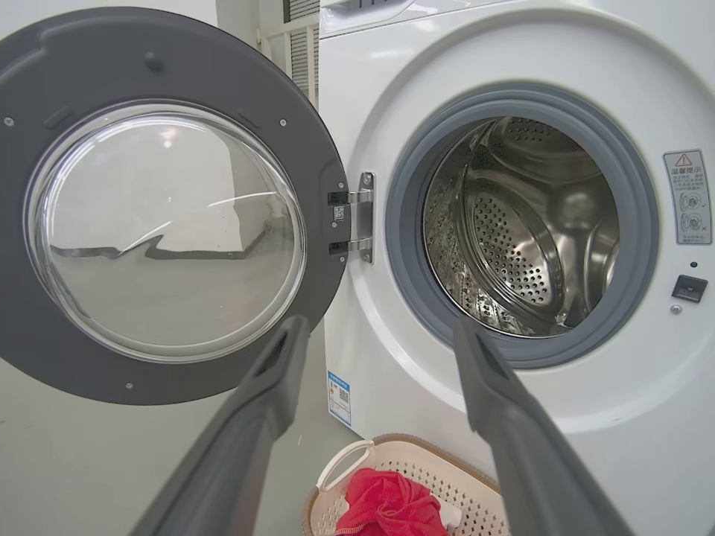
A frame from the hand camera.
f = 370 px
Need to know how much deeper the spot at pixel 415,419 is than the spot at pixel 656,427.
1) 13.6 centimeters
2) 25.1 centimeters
2
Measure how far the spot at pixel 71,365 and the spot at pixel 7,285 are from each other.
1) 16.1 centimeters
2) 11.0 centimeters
2
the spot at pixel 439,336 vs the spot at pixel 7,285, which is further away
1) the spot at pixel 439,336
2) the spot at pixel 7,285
1
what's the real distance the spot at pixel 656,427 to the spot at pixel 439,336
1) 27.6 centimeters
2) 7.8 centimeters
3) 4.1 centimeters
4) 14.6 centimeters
1
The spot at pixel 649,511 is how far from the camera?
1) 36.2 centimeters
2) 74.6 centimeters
1
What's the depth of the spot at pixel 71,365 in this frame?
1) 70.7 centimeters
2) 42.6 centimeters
2
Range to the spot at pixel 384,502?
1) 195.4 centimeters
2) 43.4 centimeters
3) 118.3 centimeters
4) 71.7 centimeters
2
